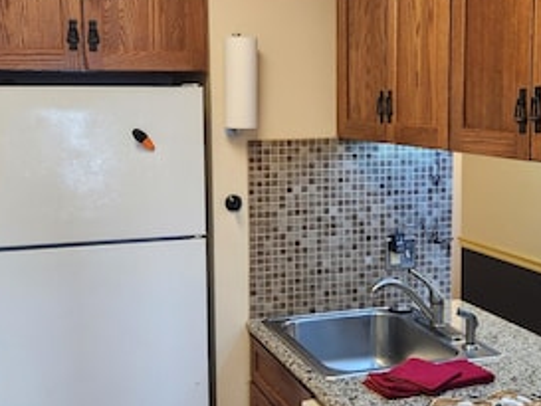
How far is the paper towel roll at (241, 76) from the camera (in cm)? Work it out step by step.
Endpoints: (241, 34), (241, 130)
Real span ~ 32.1 cm
Span in pixels = 130 - 34 = 96 px
Focal length ~ 780 px
Distance from the camera = focal length * real span / span in pixels = 780 * 32.1 / 96 = 260.8 cm
